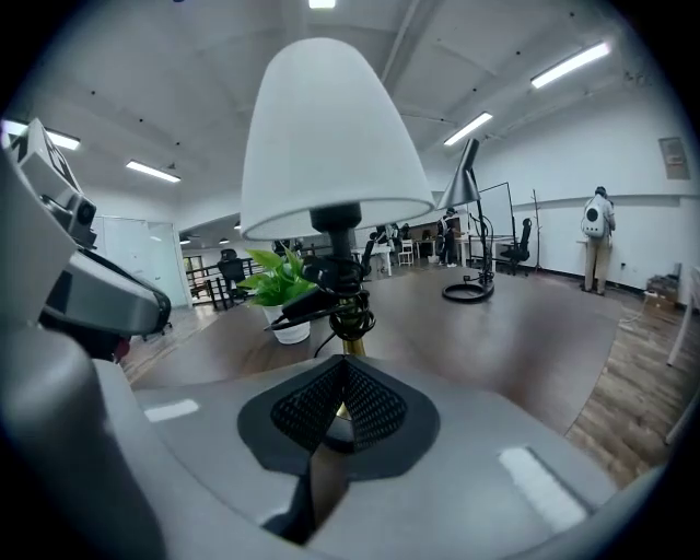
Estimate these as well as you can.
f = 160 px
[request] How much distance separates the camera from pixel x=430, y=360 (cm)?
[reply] 22.4
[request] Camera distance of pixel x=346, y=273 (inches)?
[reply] 5.1
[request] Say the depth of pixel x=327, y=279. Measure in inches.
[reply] 4.9
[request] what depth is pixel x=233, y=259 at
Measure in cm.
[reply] 253.0
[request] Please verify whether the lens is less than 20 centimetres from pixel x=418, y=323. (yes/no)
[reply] No.
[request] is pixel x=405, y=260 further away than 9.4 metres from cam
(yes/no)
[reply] No.
